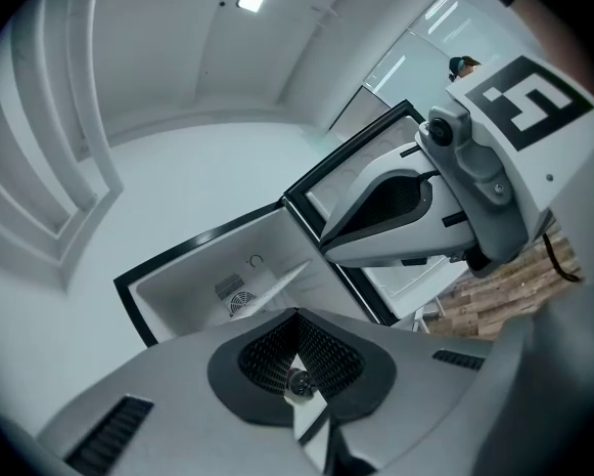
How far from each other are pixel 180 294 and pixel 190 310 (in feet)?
0.180

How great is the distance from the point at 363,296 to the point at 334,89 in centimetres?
268.8

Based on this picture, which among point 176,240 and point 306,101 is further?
point 306,101

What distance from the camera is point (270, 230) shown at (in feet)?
1.480

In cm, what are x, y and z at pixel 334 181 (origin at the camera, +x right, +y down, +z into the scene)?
(9.0, -13.3, 34.6)

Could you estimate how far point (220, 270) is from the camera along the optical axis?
440 mm

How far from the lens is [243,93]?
168.1 centimetres

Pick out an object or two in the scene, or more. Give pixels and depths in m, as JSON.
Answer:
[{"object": "fridge", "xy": [225, 274], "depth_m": 0.448}]

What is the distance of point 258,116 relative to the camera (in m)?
1.616

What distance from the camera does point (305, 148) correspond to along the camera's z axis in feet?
5.284

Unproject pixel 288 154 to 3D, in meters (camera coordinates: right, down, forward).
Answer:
(-0.082, -0.839, 1.419)

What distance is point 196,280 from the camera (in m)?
0.369

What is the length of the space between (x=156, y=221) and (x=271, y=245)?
2.330 feet

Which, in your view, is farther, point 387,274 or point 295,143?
point 295,143

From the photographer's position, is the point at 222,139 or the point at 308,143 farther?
the point at 308,143

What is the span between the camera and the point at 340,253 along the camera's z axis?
0.359 feet

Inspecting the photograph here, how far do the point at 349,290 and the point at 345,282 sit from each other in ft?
0.094

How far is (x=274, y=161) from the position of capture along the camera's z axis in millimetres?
1275
